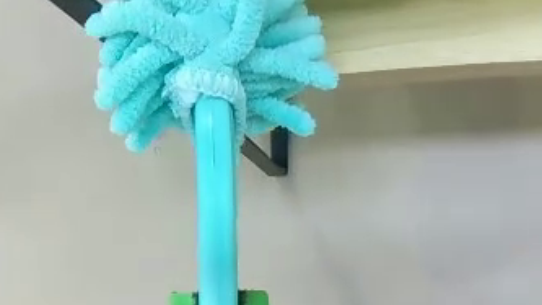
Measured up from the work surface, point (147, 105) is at 7 cm.
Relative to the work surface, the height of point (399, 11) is 0 cm.
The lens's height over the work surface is 20 cm.
